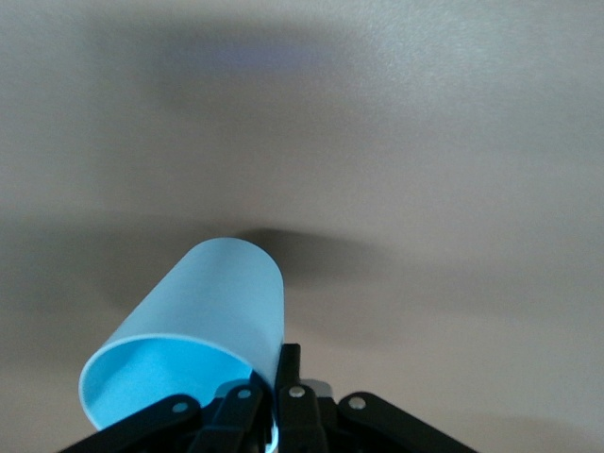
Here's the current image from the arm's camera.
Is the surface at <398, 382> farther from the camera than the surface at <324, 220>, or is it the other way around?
surface at <398, 382>
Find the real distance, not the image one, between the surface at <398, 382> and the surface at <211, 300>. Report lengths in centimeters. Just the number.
17.8
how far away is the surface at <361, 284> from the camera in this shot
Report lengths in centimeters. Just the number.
21.9
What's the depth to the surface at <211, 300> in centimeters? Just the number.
13.2
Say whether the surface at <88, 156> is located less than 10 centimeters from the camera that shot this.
no
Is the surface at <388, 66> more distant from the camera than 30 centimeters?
no
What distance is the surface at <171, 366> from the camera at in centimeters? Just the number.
17.4
